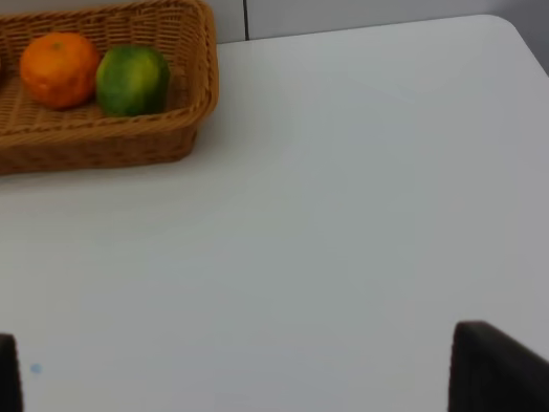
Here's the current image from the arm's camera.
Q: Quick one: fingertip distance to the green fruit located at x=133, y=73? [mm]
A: Around 446 millimeters, I'd say.
